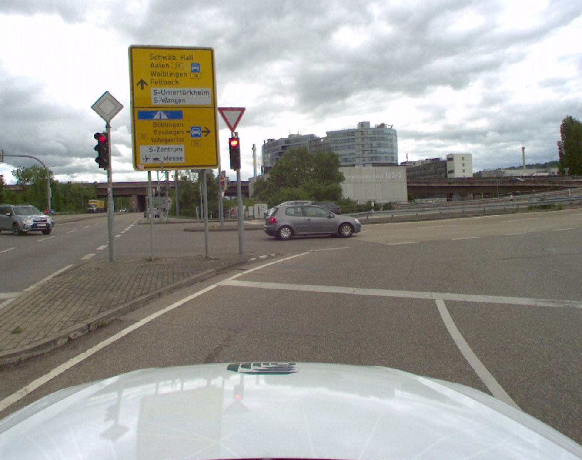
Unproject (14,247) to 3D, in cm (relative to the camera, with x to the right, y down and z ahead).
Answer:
(-1060, 67, 1530)

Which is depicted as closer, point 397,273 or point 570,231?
point 397,273

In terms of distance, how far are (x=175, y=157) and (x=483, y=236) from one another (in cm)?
1244

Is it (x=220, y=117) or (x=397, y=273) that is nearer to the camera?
(x=397, y=273)

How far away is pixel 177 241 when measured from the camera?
18.0 meters

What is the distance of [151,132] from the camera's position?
1061 centimetres

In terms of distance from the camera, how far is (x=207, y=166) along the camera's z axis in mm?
11116

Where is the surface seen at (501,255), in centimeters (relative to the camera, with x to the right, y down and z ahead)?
(545, 63, 1169)

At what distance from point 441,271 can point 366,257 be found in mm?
2683

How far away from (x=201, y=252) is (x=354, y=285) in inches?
296

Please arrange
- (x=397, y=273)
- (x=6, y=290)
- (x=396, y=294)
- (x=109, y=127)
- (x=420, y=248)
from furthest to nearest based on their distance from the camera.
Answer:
(x=420, y=248), (x=109, y=127), (x=397, y=273), (x=6, y=290), (x=396, y=294)

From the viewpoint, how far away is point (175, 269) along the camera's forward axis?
9.02m

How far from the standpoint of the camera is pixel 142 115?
10584 mm

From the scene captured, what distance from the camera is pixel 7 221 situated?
21.6m

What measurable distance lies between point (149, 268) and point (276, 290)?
335cm

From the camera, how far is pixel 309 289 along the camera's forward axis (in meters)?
7.43

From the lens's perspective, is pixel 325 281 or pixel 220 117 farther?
pixel 220 117

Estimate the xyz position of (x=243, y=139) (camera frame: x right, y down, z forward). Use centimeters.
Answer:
(-137, -252, 1167)

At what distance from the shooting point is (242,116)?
12360mm

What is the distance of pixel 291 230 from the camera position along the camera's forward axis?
17520 mm

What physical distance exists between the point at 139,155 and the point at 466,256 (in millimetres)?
8982

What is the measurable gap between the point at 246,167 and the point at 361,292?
6.46m

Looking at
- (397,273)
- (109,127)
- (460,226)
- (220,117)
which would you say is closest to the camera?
(397,273)
